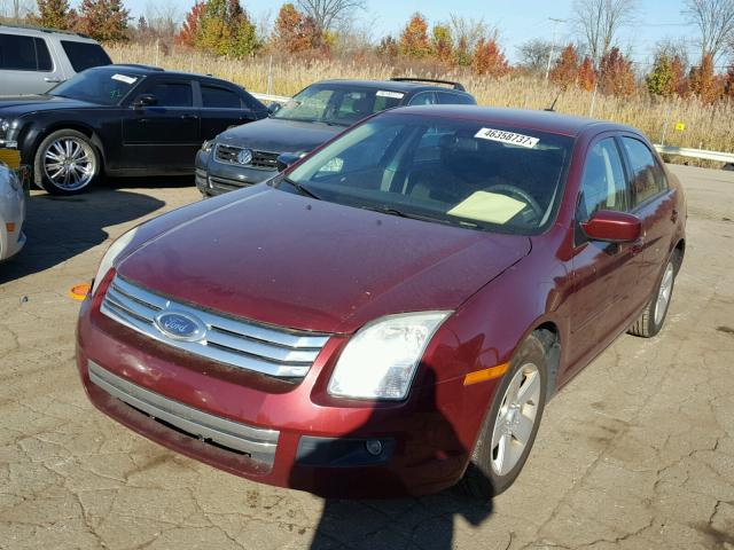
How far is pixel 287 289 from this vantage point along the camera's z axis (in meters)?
2.92

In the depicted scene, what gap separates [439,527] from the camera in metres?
3.07

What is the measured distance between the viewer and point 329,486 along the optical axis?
2.72m

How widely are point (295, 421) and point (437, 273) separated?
2.87ft

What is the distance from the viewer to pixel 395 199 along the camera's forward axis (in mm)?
4004

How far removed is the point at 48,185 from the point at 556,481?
7.10 metres

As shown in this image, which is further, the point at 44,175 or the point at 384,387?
the point at 44,175

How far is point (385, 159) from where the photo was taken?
4387mm

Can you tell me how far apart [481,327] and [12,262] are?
4566 mm

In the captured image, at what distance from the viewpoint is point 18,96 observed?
368 inches

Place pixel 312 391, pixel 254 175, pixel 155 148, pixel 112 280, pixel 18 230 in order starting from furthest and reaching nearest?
pixel 155 148 → pixel 254 175 → pixel 18 230 → pixel 112 280 → pixel 312 391

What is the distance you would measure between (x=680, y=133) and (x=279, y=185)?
2059cm

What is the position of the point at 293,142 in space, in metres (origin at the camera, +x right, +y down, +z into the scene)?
(-0.81, -1.45, 8.32)

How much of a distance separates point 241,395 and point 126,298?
75cm

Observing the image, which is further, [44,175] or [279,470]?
[44,175]

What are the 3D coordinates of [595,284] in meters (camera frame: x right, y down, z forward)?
(1.16, 0.05, 3.85)

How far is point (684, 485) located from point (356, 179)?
2.29 m

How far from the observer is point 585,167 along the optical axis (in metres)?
4.02

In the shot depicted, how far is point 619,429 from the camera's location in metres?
4.14

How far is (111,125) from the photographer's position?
9.12m

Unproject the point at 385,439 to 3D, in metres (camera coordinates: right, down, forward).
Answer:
(0.07, 0.58, 2.70)

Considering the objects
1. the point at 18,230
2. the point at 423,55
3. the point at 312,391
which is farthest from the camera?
the point at 423,55
